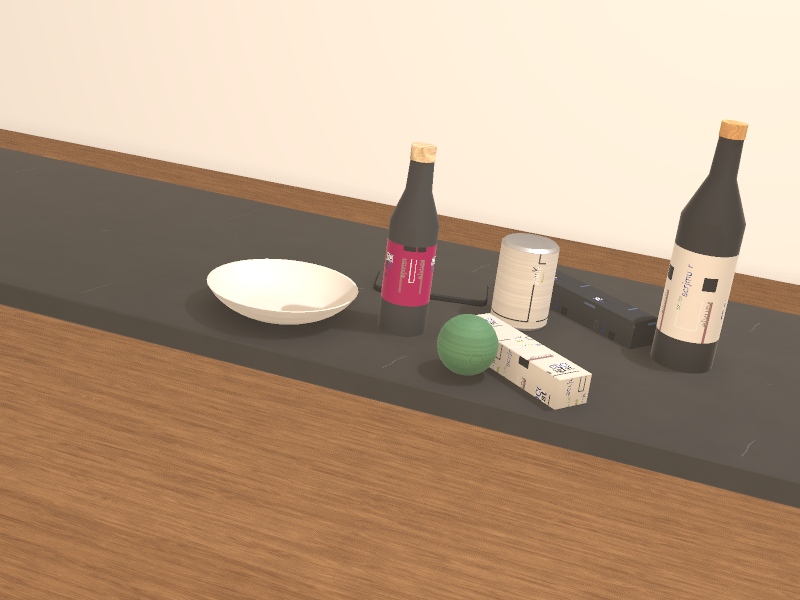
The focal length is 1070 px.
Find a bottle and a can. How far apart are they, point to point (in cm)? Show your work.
Bottle: at (703, 263), depth: about 125.3 cm
Can: at (525, 280), depth: about 134.1 cm
Offset across the image: about 19.9 cm
Depth offset = 134.1 - 125.3 = 8.8 cm
Distance = sqrt(offset across the image^2 + depth offset^2) = sqrt(19.9^2 + 8.8^2) = 21.8 cm
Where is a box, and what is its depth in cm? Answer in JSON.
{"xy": [538, 368], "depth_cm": 117.3}
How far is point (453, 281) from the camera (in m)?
1.491
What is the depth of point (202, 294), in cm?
135.7
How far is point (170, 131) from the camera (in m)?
5.339
